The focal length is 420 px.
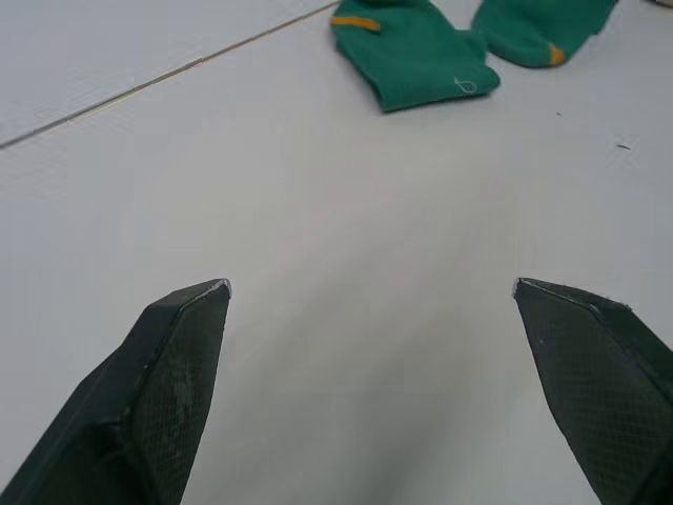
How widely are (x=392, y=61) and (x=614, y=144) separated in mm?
153

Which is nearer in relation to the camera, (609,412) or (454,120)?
(609,412)

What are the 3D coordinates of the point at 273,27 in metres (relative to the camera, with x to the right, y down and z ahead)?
(-0.045, -0.162, 0.298)

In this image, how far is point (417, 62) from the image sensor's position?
0.278 m

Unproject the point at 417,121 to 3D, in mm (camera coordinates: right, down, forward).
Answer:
(52, -83, 263)

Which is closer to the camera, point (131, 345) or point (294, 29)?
point (131, 345)

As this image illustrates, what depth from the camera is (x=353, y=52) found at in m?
0.276

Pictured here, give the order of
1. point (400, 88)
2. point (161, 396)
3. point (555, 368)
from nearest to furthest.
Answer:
1. point (161, 396)
2. point (555, 368)
3. point (400, 88)

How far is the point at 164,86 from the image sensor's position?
243 mm

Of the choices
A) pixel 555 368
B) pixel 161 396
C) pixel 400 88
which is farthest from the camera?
pixel 400 88

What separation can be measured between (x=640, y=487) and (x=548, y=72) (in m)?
0.322

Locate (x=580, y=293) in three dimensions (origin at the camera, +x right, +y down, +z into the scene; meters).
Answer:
(0.049, 0.008, 0.083)

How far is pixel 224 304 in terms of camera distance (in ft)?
0.321

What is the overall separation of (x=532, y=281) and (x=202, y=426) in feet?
0.257

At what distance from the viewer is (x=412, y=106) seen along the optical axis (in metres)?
0.269

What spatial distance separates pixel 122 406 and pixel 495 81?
11.31 inches

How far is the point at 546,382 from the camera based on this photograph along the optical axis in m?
0.089

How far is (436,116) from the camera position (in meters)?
0.268

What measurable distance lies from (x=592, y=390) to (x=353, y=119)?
21.7 centimetres

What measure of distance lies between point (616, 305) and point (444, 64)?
0.817 ft

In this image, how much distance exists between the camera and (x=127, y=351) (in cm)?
6.4

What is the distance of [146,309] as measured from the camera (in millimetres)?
74

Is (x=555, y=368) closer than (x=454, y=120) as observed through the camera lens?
Yes
